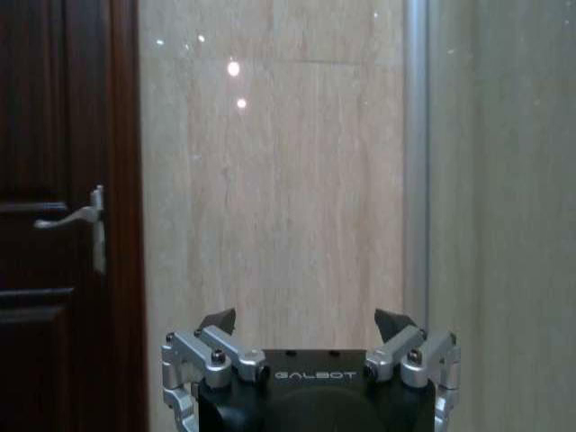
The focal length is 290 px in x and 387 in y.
Operator: At what distance from the camera does pixel <422, 409> appear (millimeters)?
Robot: ~122 millimetres
Operator: Say the depth of pixel <274, 250>. (in millimeters)
Robot: ~598 millimetres
Operator: Is pixel <349, 174> out past 1300 millimetres from the camera?
Robot: no
Operator: Say the depth of pixel <365, 143>. (in millimeters)
Robot: ~614 millimetres
